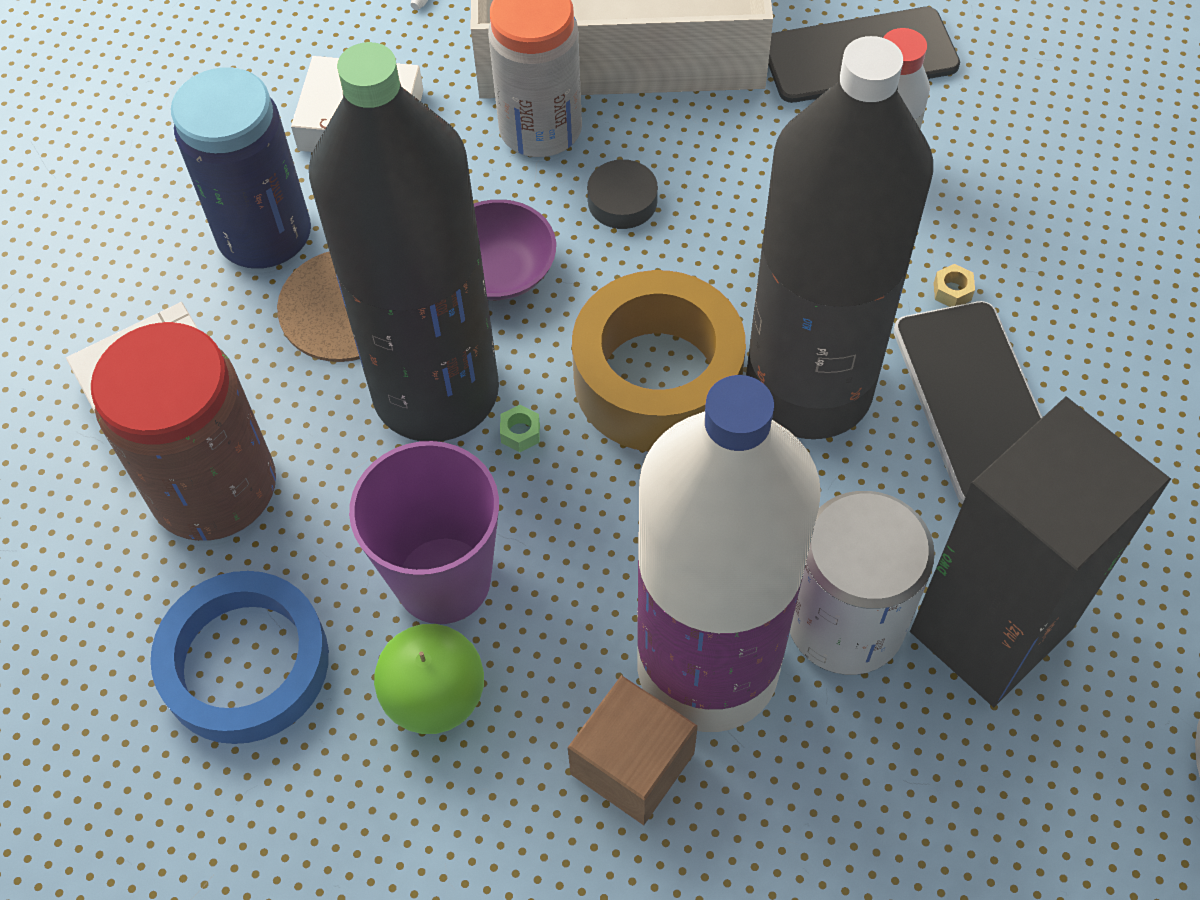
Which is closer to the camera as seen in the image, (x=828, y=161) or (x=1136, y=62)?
(x=828, y=161)

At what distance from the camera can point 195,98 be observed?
0.987m

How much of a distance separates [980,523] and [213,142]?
53.7 cm

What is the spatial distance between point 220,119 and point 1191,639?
2.289 feet

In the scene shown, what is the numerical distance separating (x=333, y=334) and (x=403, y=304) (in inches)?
7.63

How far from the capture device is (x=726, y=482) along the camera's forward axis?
2.254ft

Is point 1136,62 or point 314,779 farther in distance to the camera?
point 1136,62

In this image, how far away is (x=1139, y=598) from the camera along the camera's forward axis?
0.954 metres

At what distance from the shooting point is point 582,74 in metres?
1.149

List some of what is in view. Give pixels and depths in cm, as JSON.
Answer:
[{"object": "jar", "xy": [183, 430], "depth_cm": 87.1}]

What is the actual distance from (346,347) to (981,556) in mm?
469

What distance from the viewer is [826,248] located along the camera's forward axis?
835 millimetres

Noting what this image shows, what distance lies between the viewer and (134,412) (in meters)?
0.871

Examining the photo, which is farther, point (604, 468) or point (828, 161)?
point (604, 468)

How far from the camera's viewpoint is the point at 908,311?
106.4cm

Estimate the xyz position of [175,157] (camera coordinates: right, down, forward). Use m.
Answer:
(-0.321, -0.221, 1.145)

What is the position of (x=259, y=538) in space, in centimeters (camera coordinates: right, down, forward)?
(-22.2, 5.8, 98.5)

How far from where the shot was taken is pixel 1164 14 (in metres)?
1.200
